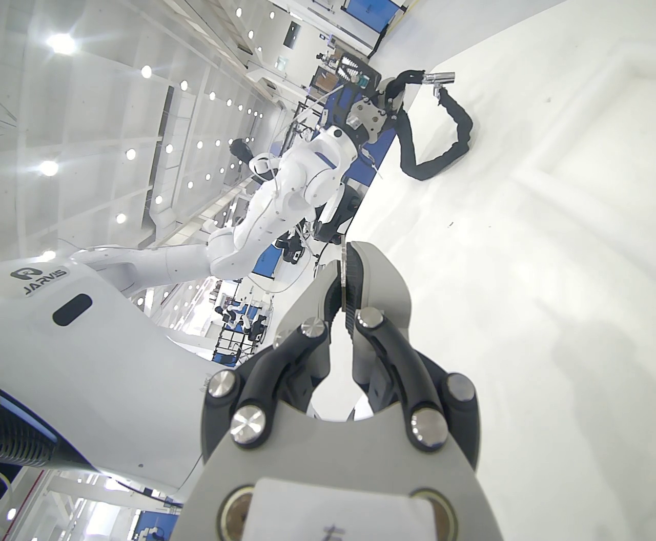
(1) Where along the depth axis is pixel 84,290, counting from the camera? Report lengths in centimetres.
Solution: 35.9
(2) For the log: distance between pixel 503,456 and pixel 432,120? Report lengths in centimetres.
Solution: 64.2
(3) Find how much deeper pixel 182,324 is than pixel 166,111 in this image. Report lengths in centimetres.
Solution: 83.7
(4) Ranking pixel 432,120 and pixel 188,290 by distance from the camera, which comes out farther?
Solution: pixel 188,290
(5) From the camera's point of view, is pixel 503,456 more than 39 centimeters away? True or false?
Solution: False
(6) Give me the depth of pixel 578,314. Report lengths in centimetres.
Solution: 20.6
